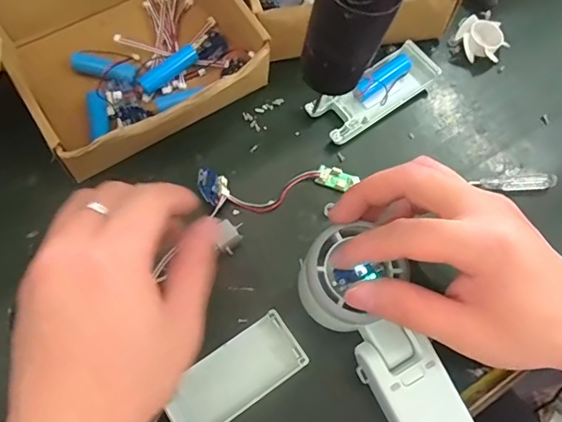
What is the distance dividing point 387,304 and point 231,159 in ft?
0.541

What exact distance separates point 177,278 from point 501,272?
15.2 centimetres

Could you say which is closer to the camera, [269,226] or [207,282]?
[207,282]

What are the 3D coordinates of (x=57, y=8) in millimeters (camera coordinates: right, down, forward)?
(-169, -154, 357)

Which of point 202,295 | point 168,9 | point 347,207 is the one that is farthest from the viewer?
point 168,9

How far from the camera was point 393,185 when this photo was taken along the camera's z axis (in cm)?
25.3

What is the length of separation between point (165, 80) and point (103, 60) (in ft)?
0.167

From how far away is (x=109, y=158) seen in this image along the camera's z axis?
301mm

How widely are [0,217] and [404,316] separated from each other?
0.275 metres

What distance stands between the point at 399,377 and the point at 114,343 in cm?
15.7

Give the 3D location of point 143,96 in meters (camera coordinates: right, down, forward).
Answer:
(-0.105, -0.087, 0.358)

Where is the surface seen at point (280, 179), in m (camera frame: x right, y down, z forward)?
(-0.001, -0.023, 0.345)

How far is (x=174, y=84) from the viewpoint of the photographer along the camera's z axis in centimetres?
36.3

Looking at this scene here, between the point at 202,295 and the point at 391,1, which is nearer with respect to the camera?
the point at 391,1

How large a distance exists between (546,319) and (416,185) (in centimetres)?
8.7

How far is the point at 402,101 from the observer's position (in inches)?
14.40

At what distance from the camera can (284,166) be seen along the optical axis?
35.0 centimetres

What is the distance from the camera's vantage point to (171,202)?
237 millimetres

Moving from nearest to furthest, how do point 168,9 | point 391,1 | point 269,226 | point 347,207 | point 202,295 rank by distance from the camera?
point 391,1
point 202,295
point 347,207
point 269,226
point 168,9

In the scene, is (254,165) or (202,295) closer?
(202,295)

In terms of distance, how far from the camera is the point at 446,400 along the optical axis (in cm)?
26.4

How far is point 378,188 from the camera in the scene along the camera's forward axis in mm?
257

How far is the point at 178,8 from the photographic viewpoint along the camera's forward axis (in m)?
0.391
